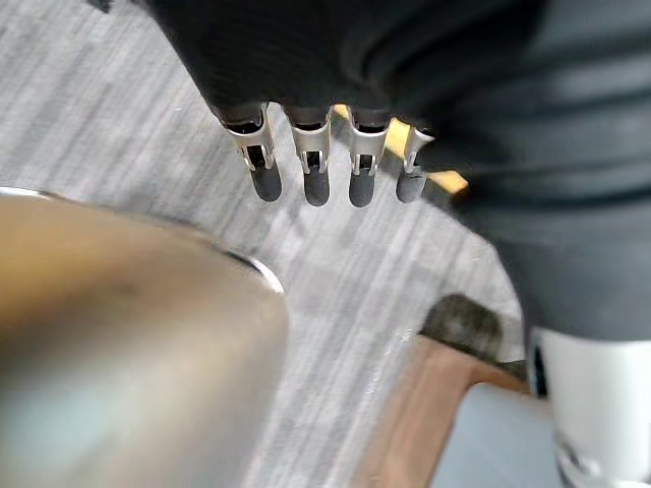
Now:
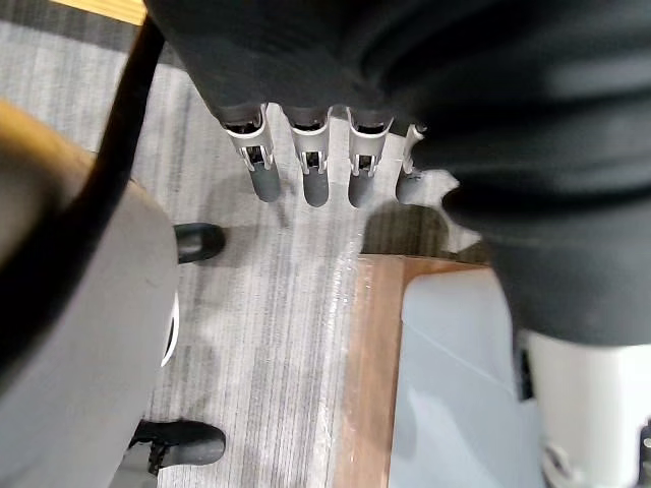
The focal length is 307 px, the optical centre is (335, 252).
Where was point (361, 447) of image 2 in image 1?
out of view
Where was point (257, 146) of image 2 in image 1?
on the gripper
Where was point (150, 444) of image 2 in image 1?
hidden
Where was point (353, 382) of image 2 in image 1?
[377, 462]
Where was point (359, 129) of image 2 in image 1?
on the gripper
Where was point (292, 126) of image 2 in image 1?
on the gripper
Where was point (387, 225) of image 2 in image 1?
[454, 319]
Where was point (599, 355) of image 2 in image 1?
on the gripper
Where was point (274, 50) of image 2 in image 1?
on the gripper
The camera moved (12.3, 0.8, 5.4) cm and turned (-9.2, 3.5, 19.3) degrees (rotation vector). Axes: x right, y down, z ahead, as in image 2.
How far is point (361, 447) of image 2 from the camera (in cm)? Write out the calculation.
Same point in image 1: out of view, so can't triangulate
Depth by eye: about 58.7 cm
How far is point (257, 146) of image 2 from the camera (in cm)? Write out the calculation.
Same point in image 1: it moves with the camera, so can't triangulate
Depth by eye: about 13.4 cm
